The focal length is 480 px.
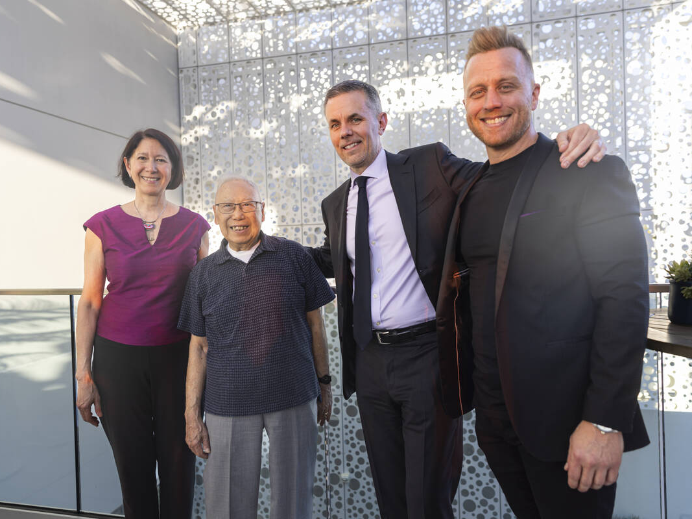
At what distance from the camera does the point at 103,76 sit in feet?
17.8

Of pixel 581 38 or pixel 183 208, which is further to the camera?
pixel 581 38

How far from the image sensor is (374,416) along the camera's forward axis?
1729 millimetres

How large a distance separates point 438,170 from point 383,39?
16.5 feet

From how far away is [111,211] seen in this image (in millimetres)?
2064

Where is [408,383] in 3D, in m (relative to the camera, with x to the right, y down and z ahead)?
(0.21, 0.42, 1.63)

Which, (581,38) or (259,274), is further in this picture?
(581,38)

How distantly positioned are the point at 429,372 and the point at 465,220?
0.52m

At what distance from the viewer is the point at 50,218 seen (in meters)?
4.68

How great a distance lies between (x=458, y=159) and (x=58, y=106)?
15.0 feet

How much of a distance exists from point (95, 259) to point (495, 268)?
161 cm

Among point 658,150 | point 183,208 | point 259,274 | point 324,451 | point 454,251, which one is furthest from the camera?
point 658,150

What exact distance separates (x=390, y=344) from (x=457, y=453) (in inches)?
18.6

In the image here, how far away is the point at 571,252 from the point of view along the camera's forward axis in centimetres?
124

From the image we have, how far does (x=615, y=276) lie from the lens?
3.80ft

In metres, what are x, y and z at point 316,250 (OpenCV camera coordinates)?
(-0.14, -0.04, 2.17)

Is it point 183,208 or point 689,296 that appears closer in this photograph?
point 689,296

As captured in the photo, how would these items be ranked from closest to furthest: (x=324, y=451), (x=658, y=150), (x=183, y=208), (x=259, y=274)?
(x=259, y=274)
(x=183, y=208)
(x=324, y=451)
(x=658, y=150)

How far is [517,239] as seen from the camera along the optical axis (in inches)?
50.7

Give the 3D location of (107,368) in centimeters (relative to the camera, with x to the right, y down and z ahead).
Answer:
(-97, 44, 193)

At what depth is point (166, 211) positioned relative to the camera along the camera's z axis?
211cm

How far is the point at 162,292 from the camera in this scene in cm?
197

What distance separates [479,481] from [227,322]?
1884 mm
